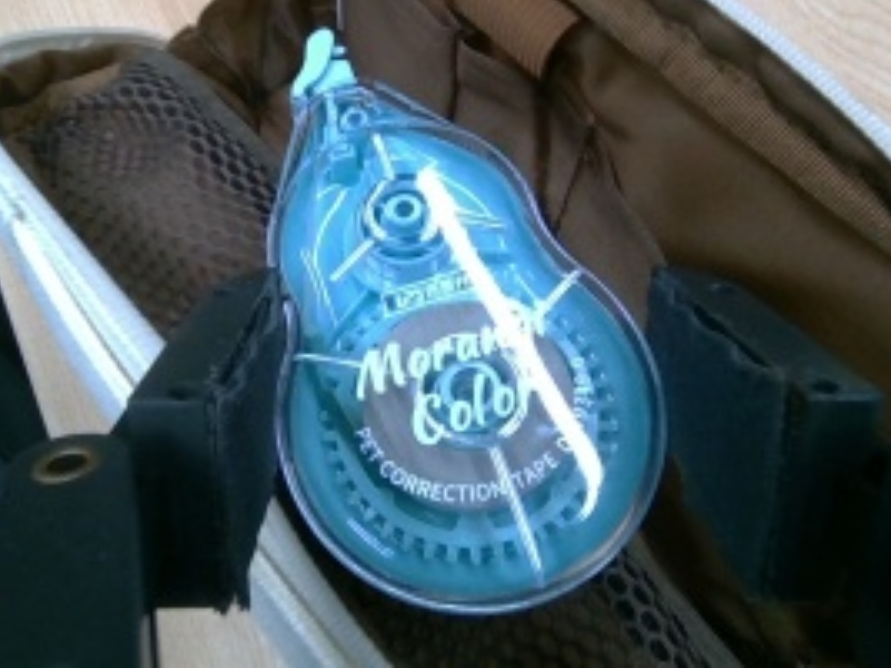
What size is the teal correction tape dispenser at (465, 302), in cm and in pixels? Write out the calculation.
Actual span ≈ 5.7 cm
Endpoints: (459, 129), (477, 613)
Span in the image = √((477 − 459)² + (613 − 129)²) = 484 px
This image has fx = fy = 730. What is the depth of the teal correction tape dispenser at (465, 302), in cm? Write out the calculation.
Depth = focal length × actual span / span in the image = 730 × 5.7 / 484 = 8.6 cm
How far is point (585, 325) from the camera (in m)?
0.08
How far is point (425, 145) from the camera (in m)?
0.09
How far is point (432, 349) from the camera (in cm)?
8.1
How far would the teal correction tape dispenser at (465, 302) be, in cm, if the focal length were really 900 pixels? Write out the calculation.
Depth = focal length × actual span / span in the image = 900 × 5.7 / 484 = 10.6 cm
